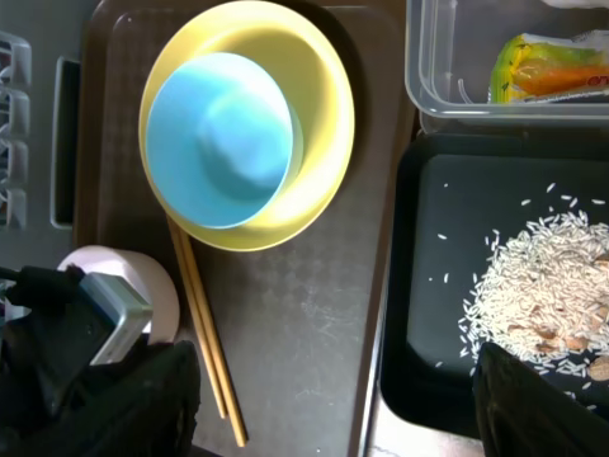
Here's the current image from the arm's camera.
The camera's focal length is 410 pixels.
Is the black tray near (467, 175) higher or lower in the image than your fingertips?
In the image, the black tray near (467, 175) appears higher than the fingertips.
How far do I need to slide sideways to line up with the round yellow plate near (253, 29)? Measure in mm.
From here, 61 millimetres left.
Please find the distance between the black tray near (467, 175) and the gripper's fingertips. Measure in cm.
Close to 21.5 centimetres.
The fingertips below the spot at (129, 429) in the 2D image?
No.
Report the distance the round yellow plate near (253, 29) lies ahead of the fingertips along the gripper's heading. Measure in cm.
Around 26.8 centimetres forward.
